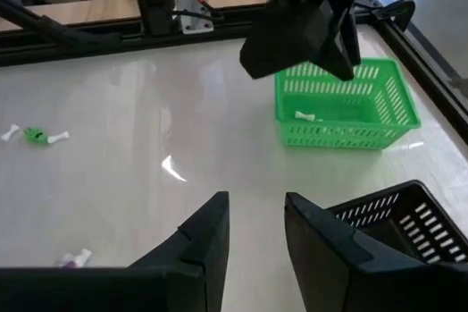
Operator: Is the pixel column number of the black basket at (399, 215) lower than that of the image's centre column?
Robot: no
Operator: Would the left arm have the shorter reach to the green basket at (363, 110), if arms stood at the photo's left and right edges?
Robot: no
Operator: To put the green basket at (363, 110) dead centre, is aiming the camera a bit more to the left the correct fix?
Robot: no
